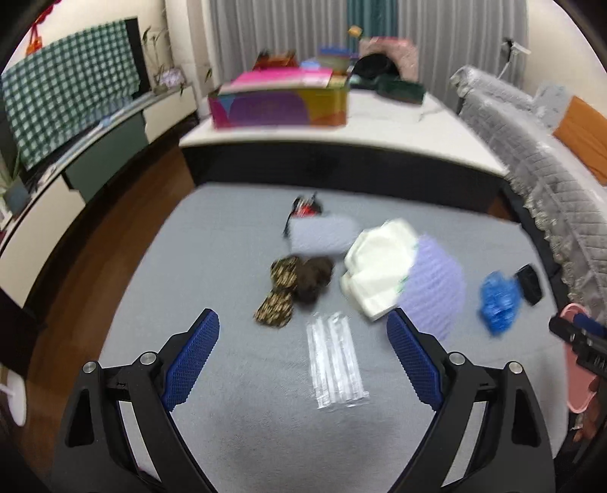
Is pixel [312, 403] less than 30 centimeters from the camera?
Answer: Yes.
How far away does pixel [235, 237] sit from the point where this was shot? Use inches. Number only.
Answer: 13.0
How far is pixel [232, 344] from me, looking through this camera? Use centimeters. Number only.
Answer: 23.2
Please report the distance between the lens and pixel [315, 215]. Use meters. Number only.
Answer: 0.330
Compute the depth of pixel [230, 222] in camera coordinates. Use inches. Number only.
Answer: 13.8
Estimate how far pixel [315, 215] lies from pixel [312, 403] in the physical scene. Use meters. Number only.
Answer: 0.242
